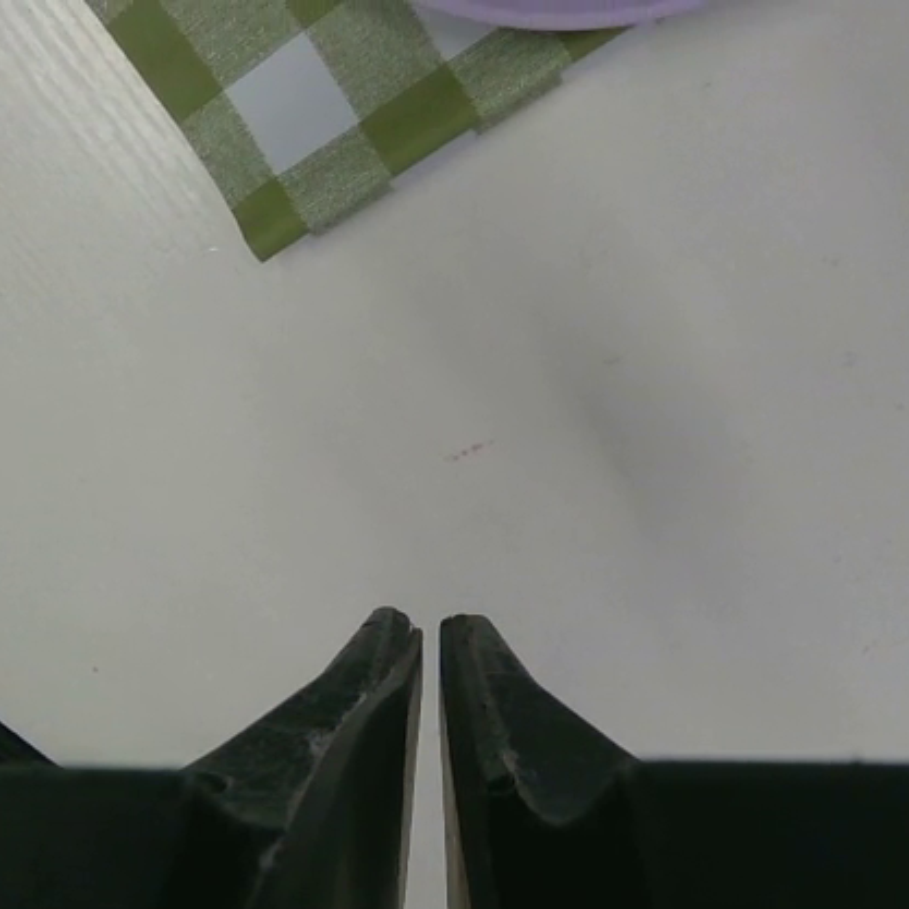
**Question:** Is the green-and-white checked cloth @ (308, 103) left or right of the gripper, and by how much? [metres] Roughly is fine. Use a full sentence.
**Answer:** Relative to the jaws, the side-to-side position of the green-and-white checked cloth @ (308, 103) is 0.03 m left.

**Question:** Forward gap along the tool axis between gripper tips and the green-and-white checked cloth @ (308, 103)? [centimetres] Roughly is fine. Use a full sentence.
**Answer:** The green-and-white checked cloth @ (308, 103) lies ahead of the gripper tips, along the gripper axis, by 13 cm.

